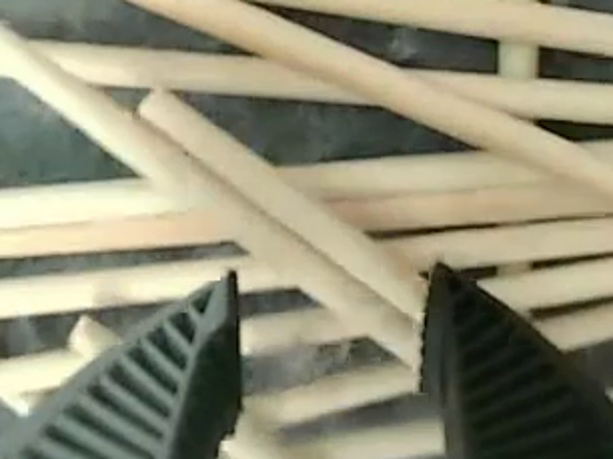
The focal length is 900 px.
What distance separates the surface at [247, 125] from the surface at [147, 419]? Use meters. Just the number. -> 0.051
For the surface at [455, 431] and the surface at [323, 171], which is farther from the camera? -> surface at [323, 171]
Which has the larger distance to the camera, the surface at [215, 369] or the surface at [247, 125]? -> surface at [247, 125]
